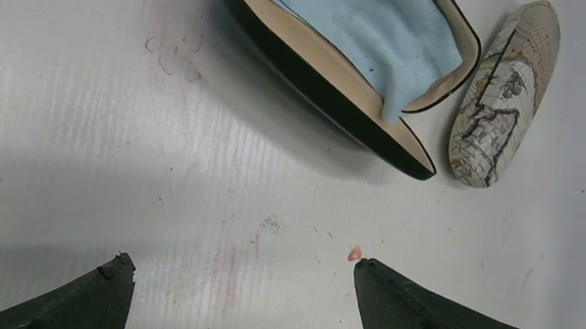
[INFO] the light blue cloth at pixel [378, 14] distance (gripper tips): 0.170 meters.
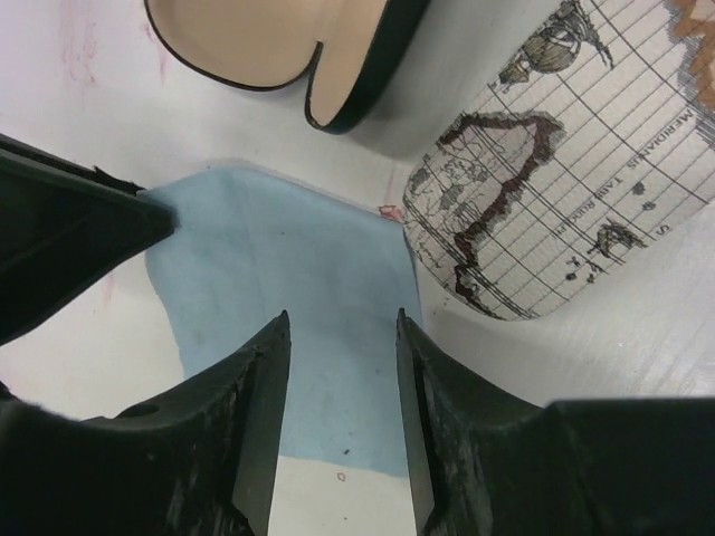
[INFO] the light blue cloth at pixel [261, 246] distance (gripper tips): 0.069 meters.
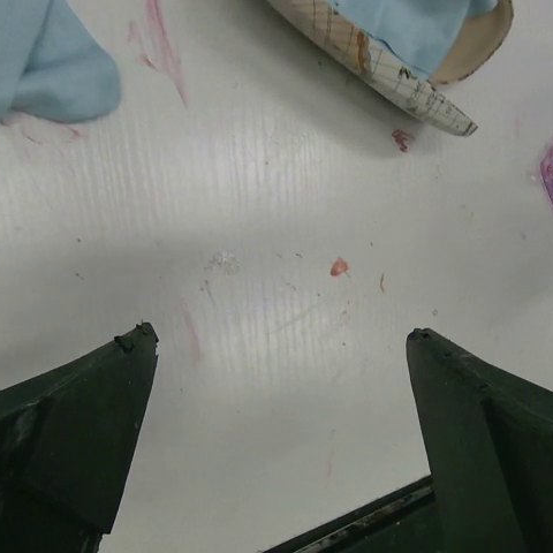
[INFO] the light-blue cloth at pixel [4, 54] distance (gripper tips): 0.158 meters.
